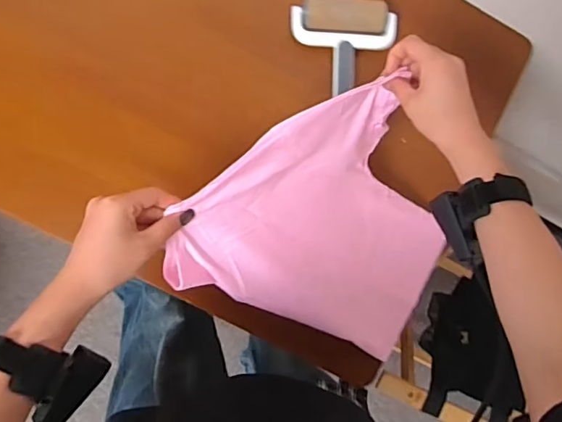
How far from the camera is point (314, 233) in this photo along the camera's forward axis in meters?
0.58

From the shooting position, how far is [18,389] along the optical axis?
39.3 centimetres

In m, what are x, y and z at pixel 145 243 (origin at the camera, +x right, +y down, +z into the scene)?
(-0.119, 0.029, 0.466)

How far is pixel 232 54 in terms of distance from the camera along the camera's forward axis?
0.72 metres

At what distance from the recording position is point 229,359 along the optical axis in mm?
1398

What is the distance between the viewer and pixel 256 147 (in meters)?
0.50

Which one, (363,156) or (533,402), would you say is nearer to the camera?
(533,402)

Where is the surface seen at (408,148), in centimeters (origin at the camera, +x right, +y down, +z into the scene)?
(17.9, -8.7, 70.9)

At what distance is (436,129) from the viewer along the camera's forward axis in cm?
49.0

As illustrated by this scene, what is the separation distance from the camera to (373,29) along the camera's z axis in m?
0.69

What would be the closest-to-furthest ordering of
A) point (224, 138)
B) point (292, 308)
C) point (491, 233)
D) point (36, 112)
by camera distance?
point (491, 233), point (292, 308), point (36, 112), point (224, 138)

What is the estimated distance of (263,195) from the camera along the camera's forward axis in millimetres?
534

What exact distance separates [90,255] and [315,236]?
0.24 metres

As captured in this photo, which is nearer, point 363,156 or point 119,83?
point 363,156

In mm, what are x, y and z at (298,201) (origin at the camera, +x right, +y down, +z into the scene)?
(20, -10, 560)

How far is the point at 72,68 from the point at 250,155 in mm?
317

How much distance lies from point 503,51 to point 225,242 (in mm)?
505

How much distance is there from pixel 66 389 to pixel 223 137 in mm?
400

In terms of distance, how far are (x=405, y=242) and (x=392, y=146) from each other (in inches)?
5.66

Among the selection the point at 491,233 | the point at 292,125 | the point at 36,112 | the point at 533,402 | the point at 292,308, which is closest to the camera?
the point at 533,402

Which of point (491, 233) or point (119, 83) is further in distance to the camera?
point (119, 83)

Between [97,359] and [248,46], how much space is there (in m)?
0.45

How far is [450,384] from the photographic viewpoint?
3.084ft
